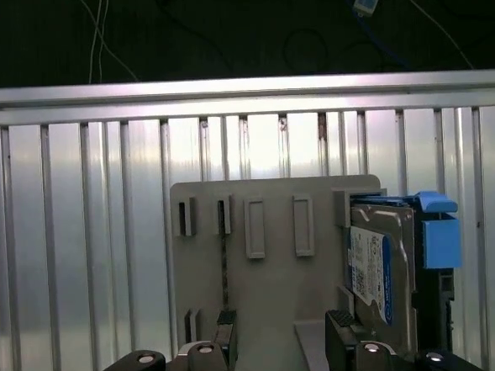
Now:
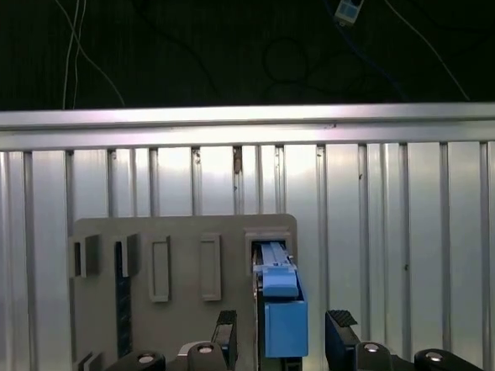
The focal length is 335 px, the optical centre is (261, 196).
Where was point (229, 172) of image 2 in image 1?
[315, 137]
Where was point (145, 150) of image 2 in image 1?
[235, 117]
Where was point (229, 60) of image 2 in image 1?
[251, 53]
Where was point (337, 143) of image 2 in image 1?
[414, 108]
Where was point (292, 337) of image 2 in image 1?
[449, 251]
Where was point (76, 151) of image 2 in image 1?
[171, 120]
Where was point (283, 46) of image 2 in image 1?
[303, 38]
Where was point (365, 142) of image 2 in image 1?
[440, 107]
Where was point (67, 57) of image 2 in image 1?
[91, 53]
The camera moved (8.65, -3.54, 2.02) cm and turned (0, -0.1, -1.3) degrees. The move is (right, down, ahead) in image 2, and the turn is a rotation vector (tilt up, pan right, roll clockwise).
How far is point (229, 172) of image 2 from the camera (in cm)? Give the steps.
Same point in image 1: (315, 137)
Lens distortion: small
With the camera's turn undone = (315, 137) rotated by (0, 0.1, 1.3) degrees = (317, 138)
Disparity in x = 317 - 229 = 88 px
Pixels from centre = 317 - 261 = 56 px
Depth = (focal length * move right - pixels from centre * move ahead) / disparity = (335 * 8.65 - 56 * 2.02) / 88 = (2897.75 - 113.12) / 88 = 2784.63 / 88 = 31.6 cm
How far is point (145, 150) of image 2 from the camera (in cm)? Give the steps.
Same point in image 1: (235, 117)
Lens distortion: small
With the camera's turn undone = (235, 117) rotated by (0, 0.1, 1.3) degrees = (237, 116)
Disparity in x = 237 - 145 = 92 px
Pixels from centre = 237 - 261 = -24 px
Depth = (focal length * move right - pixels from centre * move ahead) / disparity = (335 * 8.65 - (-24) * 2.02) / 92 = (2897.75 - (-48.48)) / 92 = 2946.23 / 92 = 32.0 cm
